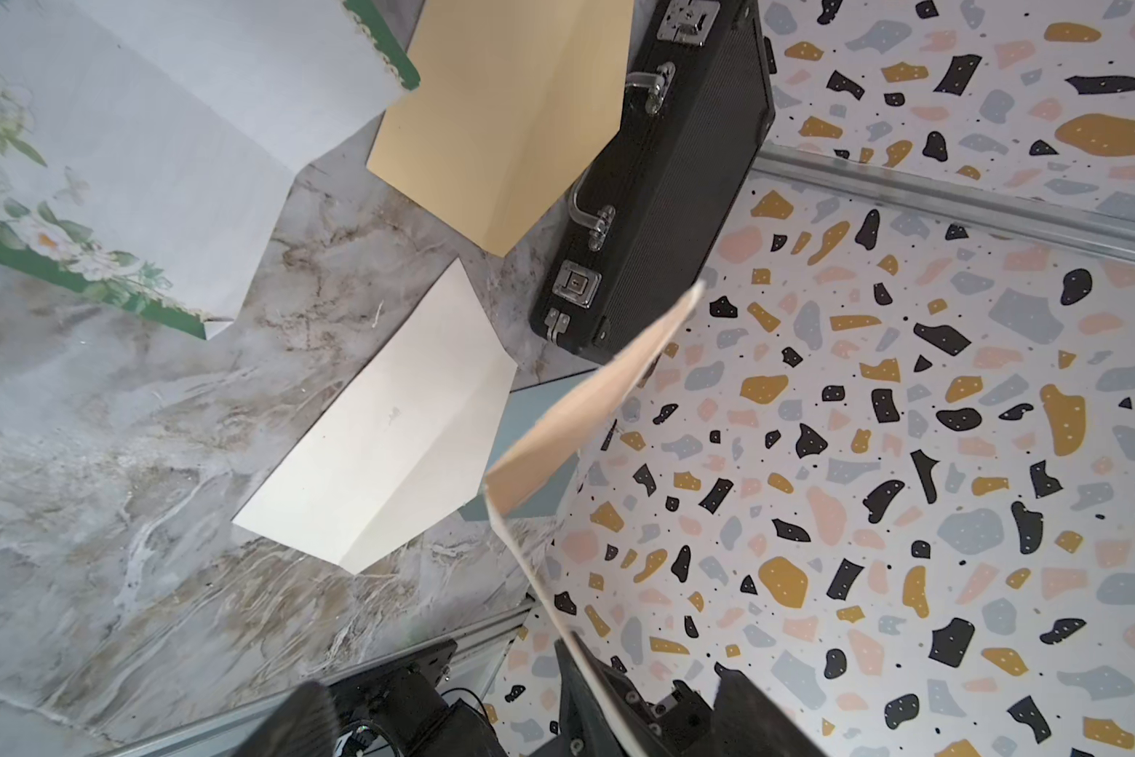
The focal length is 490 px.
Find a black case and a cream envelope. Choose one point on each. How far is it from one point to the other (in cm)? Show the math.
Black case: pixel (653, 193), depth: about 38.8 cm
Cream envelope: pixel (382, 469), depth: about 38.1 cm
Gap across the image: about 29.5 cm
Depth gap = 38.8 - 38.1 = 0.7 cm
Total distance = sqrt(gap across the image^2 + depth gap^2) = sqrt(29.5^2 + 0.7^2) = 29.5 cm
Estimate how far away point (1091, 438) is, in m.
0.54
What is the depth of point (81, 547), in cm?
24.2
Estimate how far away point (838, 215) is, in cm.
66.4
